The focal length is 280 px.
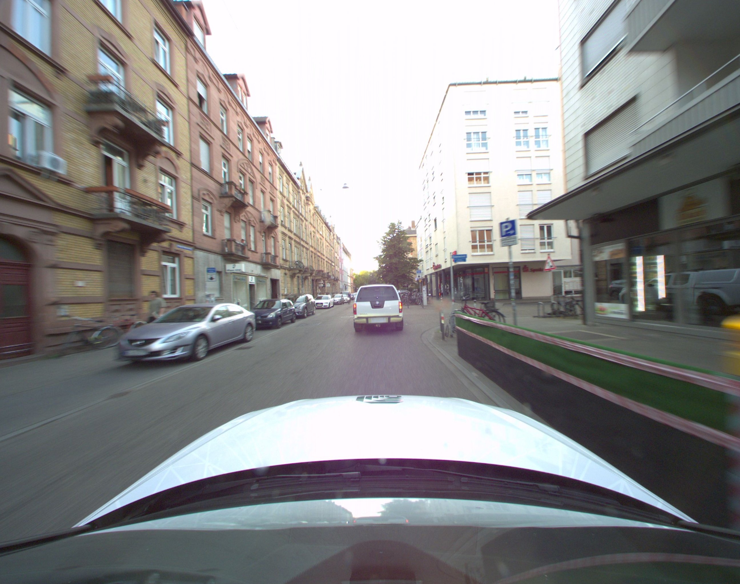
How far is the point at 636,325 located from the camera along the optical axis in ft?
24.5

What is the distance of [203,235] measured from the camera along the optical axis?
50.4 feet

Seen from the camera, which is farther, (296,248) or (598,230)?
(296,248)

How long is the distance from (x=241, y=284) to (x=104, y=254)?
10724 mm

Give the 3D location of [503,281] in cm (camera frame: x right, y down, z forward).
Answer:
(1167, -79, 2524)

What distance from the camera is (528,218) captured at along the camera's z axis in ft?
29.5

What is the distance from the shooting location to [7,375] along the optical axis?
620 cm

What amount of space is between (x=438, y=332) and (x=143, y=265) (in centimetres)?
1199

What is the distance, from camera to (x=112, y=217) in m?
9.29

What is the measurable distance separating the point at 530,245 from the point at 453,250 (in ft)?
19.6

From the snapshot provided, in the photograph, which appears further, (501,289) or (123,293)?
(501,289)

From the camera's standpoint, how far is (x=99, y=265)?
31.0 ft

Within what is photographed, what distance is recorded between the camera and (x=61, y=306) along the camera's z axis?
8302 mm

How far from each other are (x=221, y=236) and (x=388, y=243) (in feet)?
95.3

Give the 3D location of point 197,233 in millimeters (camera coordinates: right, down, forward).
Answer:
(-9566, -3040, 14924)

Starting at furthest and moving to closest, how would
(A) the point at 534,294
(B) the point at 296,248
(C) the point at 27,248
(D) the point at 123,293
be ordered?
(B) the point at 296,248, (A) the point at 534,294, (D) the point at 123,293, (C) the point at 27,248

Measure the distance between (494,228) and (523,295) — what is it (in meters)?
6.94

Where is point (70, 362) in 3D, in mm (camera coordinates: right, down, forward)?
(-8128, 1893, 7379)

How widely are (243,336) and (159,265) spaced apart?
20.2 ft

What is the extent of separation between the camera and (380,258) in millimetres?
47424

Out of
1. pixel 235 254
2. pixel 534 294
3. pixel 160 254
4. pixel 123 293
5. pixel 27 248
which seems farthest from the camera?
pixel 534 294

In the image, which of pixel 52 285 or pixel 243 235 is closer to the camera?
pixel 52 285

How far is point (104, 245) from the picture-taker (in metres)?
9.59
